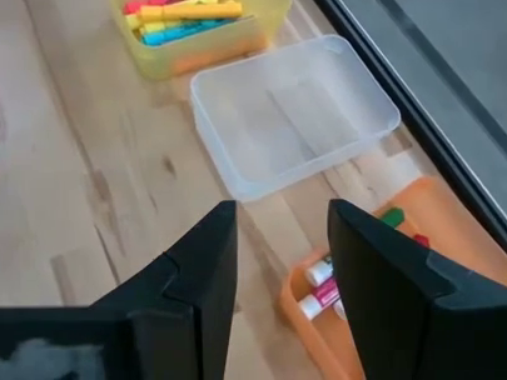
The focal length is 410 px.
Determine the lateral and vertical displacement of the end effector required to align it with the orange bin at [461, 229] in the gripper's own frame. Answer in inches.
Move the gripper 7.4 in to the right and 5.9 in down.
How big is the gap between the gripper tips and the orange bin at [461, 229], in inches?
That's about 13.5 in.
